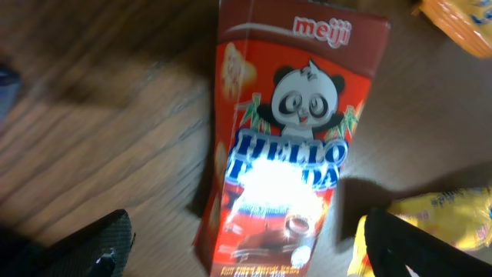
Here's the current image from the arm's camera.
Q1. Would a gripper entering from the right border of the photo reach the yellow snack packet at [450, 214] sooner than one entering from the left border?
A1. yes

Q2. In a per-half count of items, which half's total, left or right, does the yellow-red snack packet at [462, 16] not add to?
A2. left

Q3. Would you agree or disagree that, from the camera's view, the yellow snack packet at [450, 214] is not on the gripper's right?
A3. disagree

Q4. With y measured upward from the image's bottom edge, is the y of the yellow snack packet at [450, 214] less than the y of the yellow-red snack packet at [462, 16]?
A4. yes

